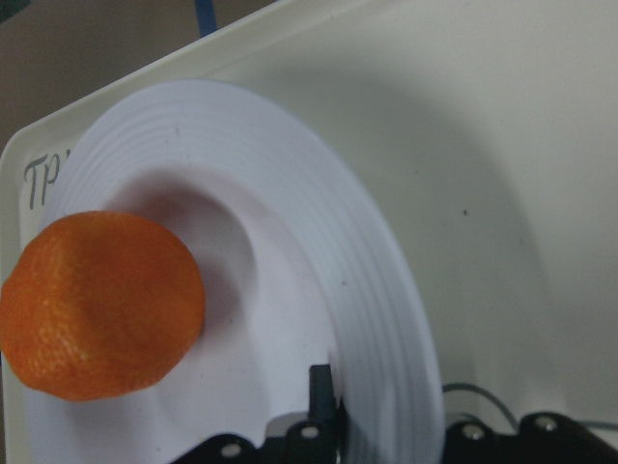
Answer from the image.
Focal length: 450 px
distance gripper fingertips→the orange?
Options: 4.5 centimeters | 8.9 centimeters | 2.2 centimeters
8.9 centimeters
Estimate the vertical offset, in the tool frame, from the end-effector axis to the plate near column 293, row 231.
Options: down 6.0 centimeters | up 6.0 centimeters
up 6.0 centimeters
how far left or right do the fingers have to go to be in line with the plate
left 1.7 centimeters
